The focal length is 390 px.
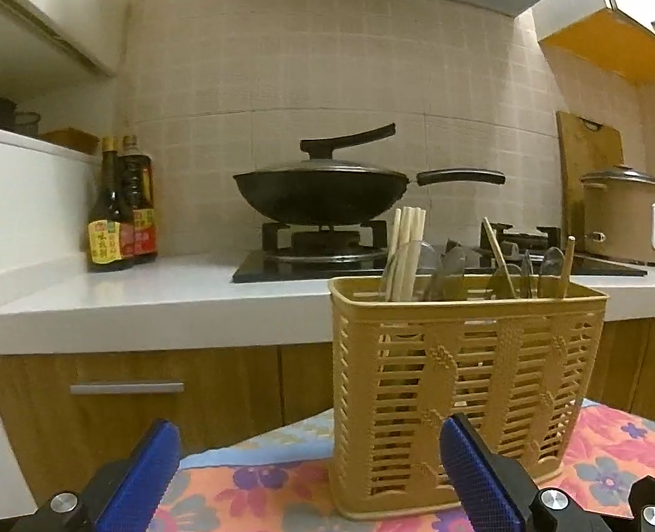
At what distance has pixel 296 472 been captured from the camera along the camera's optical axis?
25.9 centimetres

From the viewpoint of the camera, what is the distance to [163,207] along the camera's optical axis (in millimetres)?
914

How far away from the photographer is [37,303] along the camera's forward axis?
381 mm

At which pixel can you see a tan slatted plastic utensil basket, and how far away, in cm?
[464, 383], 20.1 cm

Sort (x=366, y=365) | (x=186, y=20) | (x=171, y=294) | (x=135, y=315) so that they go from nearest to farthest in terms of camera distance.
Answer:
(x=366, y=365)
(x=135, y=315)
(x=171, y=294)
(x=186, y=20)

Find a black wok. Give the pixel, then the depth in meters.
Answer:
(321, 191), 0.589 meters

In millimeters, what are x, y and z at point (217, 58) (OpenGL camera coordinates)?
(-276, 553, -886)

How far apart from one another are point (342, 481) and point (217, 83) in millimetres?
955

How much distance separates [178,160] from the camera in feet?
2.970

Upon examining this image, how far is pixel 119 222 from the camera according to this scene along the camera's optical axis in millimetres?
679

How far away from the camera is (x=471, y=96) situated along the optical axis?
987 mm

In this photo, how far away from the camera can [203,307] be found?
367 millimetres

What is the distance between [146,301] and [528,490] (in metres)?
0.378

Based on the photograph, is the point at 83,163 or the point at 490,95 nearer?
the point at 83,163

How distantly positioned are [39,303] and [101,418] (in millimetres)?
162

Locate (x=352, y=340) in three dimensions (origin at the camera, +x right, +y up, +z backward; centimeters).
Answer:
(1.3, -3.8, -19.4)

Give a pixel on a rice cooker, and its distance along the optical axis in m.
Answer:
[625,217], 0.770 m

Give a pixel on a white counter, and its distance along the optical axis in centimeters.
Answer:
(160,299), 37.2 centimeters

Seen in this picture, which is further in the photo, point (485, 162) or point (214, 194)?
point (485, 162)

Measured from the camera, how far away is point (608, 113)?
1.053 meters

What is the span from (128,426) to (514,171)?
3.672 feet
